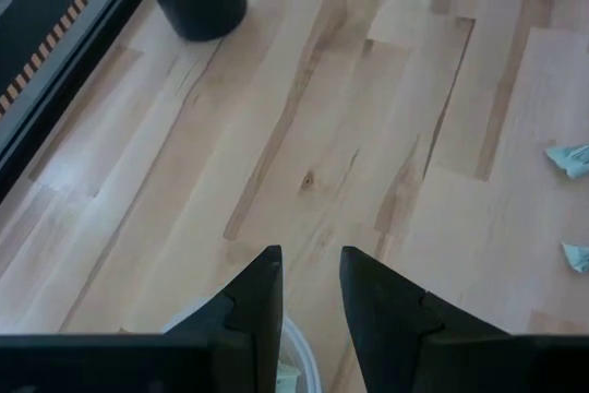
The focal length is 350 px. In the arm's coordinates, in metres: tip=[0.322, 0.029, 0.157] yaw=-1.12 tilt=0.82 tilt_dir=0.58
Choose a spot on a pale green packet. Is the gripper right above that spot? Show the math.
Pale green packet: at (576, 159)
Spot straight below the gripper: (326, 324)
Offset right in the picture ≈ 0.180 m
Offset up in the picture ≈ 0.101 m
Picture right, in the arm's axes = (cos(yaw), sin(yaw)) = (cos(-1.12), sin(-1.12)) = (0.436, -0.900)
Picture up, in the arm's axes = (-sin(yaw), cos(yaw)) = (0.900, 0.436)
Move = offset right × picture right + offset up × picture up = 0.180 × (0.436, -0.900) + 0.101 × (0.900, 0.436) = (0.169, -0.118) m
Target = tip + move = (0.322, 0.029) + (0.169, -0.118) = (0.491, -0.089) m
Distance to move = √(0.169² + (-0.118)²) = 0.206 m
Lined up (within 0.02 m)? 0.206 ≥ 0.02, so no
